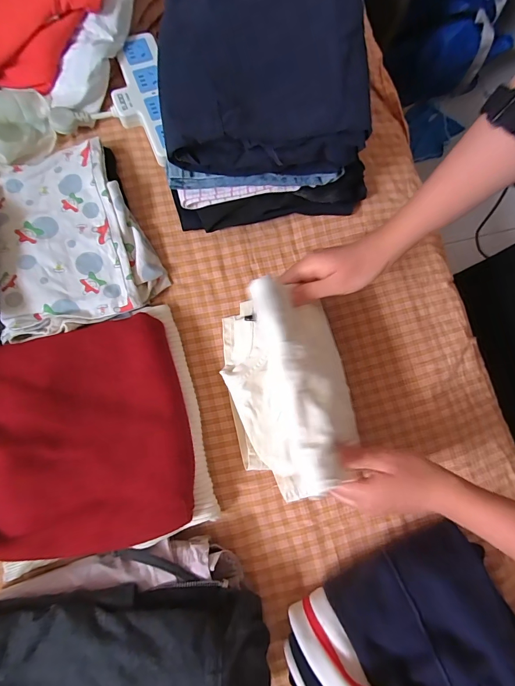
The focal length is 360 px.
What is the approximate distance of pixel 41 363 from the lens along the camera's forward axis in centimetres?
38.9

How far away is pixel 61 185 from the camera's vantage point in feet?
1.47

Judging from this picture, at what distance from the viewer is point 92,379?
0.39 m

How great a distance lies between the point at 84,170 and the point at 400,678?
2.093 ft

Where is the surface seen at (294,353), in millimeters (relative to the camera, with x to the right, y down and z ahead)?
(33, 9, 325)

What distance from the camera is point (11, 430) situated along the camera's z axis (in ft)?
1.18

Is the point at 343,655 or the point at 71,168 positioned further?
the point at 71,168

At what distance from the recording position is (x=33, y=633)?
0.33m

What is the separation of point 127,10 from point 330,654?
76.7 cm

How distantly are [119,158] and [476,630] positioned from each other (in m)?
0.66

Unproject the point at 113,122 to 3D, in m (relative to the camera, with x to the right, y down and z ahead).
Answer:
(-0.198, -0.304, 0.488)

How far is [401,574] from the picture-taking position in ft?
1.22

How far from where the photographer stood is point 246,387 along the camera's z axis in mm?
433

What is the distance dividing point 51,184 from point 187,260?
0.635 feet

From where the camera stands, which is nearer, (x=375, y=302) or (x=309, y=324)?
(x=309, y=324)

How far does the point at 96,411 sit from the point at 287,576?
288 mm

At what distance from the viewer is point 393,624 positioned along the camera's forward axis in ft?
1.16

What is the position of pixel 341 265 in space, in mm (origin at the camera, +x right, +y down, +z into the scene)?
(86, -80, 367)

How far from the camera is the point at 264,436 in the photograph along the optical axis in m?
0.43

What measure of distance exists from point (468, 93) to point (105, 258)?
1388mm

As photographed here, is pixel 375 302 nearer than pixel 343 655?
No
